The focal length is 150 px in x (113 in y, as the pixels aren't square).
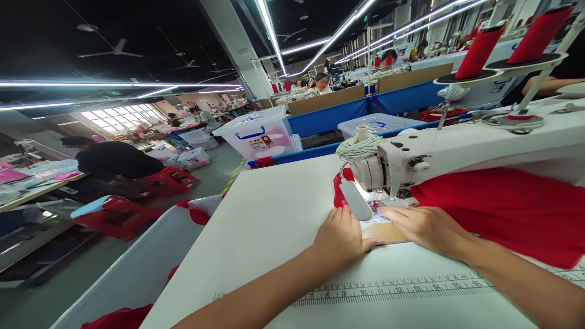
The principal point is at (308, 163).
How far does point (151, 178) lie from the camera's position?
2131 mm

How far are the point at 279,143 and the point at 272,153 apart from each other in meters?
0.095

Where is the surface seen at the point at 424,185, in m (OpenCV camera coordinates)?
(0.250, 0.063, 0.314)

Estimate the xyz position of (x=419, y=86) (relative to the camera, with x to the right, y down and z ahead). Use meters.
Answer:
(1.139, -1.049, 1.497)

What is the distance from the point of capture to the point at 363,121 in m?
1.217

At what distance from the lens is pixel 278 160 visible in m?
0.769

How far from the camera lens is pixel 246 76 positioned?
13.722ft

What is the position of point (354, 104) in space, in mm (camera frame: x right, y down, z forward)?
(485, -825, 1541)

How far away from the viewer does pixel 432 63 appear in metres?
1.807

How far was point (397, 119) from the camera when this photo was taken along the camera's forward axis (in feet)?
3.589

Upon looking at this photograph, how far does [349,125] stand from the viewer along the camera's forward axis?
1.219 m

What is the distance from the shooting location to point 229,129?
76.1cm

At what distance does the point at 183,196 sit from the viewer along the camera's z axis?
6.510ft
